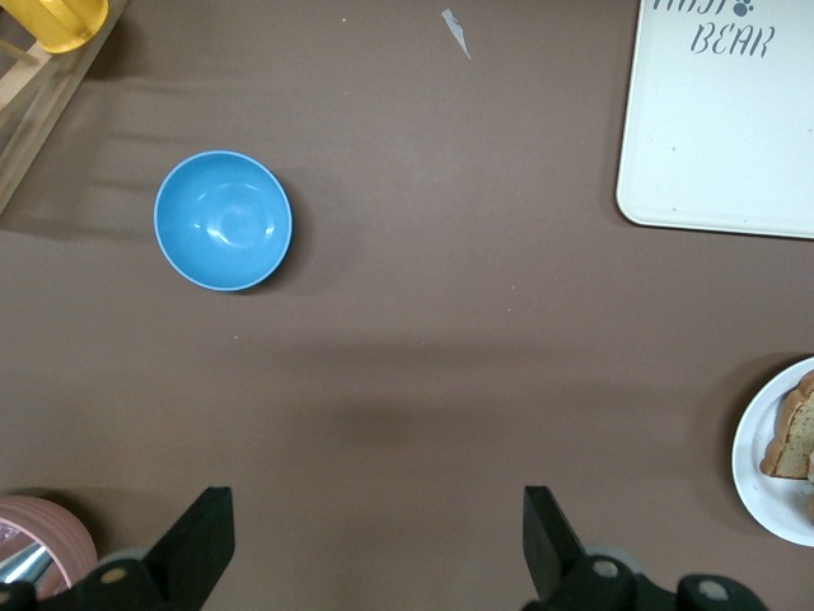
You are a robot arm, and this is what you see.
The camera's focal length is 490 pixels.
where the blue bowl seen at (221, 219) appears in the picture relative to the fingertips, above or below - above
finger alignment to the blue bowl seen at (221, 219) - left: 19 centimetres; up: 13 centimetres
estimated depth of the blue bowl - 52 centimetres
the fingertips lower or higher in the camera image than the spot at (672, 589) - higher
